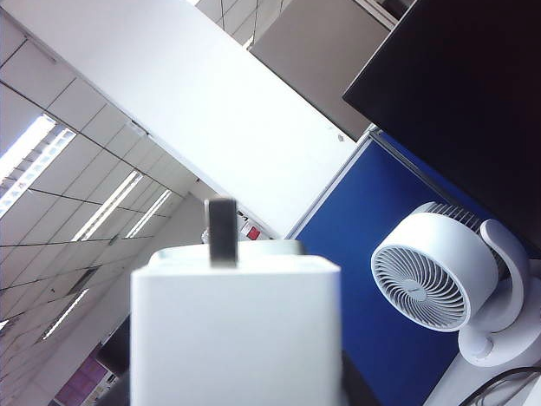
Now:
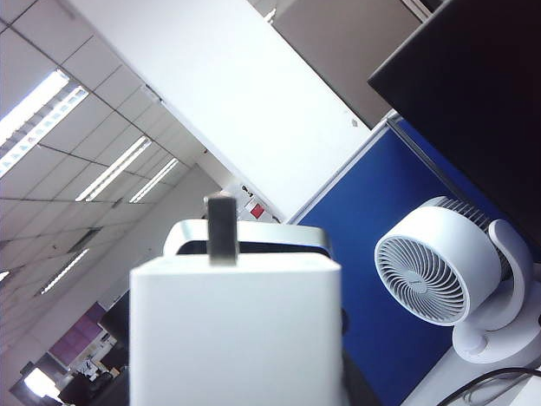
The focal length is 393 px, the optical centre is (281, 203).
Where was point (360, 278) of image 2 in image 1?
[359, 291]
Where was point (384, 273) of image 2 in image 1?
[383, 284]
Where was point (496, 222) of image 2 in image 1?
[487, 222]
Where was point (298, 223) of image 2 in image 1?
[294, 239]
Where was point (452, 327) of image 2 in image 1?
[456, 332]
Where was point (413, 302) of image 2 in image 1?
[415, 310]
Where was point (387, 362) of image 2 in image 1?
[396, 374]
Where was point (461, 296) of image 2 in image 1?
[461, 299]
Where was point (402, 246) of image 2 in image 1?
[397, 255]
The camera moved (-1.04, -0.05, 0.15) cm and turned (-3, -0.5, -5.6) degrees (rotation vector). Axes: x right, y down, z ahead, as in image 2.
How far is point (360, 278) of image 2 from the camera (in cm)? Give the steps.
Same point in image 1: (359, 291)
Lens distortion: small
Corrected for the turn = (359, 291) rotated by (3, 0.5, 5.6) degrees = (354, 277)
Disparity in x = 354 − 360 = -6 px, too small to triangulate
Estimated depth ≈ 75.6 cm
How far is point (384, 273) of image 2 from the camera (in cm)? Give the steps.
Same point in image 1: (383, 284)
Lens distortion: small
Corrected for the turn = (383, 284) rotated by (3, 0.5, 5.6) degrees = (378, 273)
Disparity in x = 378 − 384 = -6 px, too small to triangulate
Estimated depth ≈ 70.4 cm
